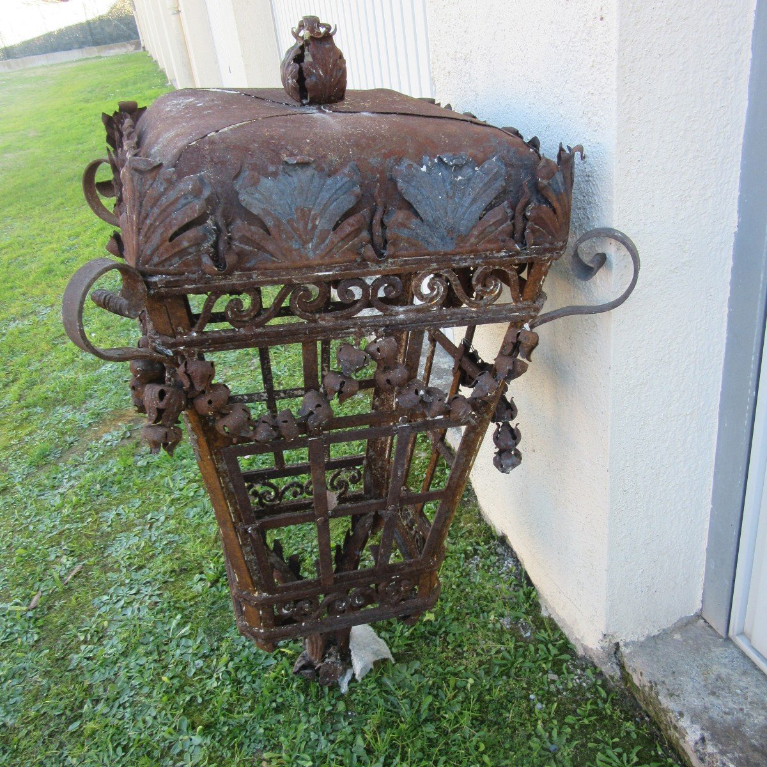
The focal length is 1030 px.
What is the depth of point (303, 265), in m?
1.336
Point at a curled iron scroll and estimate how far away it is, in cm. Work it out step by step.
Position in the image: (591, 271)
Endpoints: (536, 326), (625, 234)
Apparent span = √((625 - 536)² + (326 - 234)²) = 128 px
Physical span ≈ 18.7 cm
Distance = focal length · physical span / apparent span = 1030 · 18.7 / 128 = 150.5 cm
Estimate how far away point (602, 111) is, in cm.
144.0
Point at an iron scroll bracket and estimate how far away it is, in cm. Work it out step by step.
Position in the image: (107, 302)
Endpoints: (84, 264), (130, 360)
Apparent span = √((130 - 84)² + (360 - 264)²) = 106 px
Physical span ≈ 13.3 cm
Distance = focal length · physical span / apparent span = 1030 · 13.3 / 106 = 129.2 cm
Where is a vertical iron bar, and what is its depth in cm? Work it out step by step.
Position in the image: (321, 509)
Endpoints: (315, 436), (327, 585)
Apparent span = √((327 - 315)² + (585 - 436)²) = 149 px
Physical span ≈ 22.5 cm
Distance = focal length · physical span / apparent span = 1030 · 22.5 / 149 = 155.5 cm
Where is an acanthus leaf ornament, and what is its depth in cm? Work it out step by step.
Position in the image: (302, 216)
Endpoints: (232, 225), (369, 211)
Apparent span = √((369 - 232)² + (225 - 211)²) = 138 px
Physical span ≈ 17.7 cm
Distance = focal length · physical span / apparent span = 1030 · 17.7 / 138 = 132.1 cm
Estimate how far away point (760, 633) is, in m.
1.693
